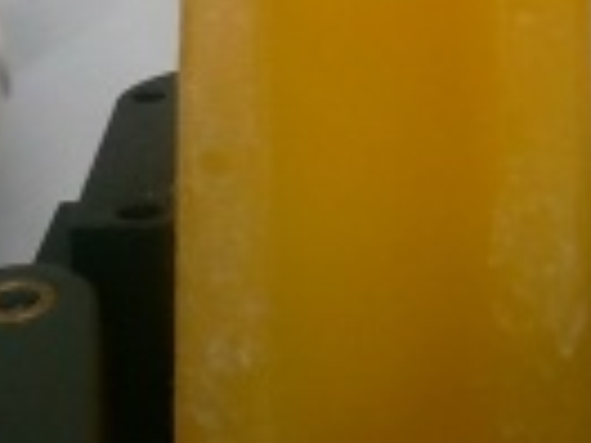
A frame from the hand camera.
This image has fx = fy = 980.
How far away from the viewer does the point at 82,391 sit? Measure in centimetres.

6.8 cm.

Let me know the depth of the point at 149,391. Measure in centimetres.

8.4 cm.

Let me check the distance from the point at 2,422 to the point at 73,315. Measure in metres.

0.013 m.

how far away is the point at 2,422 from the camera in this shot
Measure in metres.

0.065 m.

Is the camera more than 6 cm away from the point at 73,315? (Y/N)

Y.

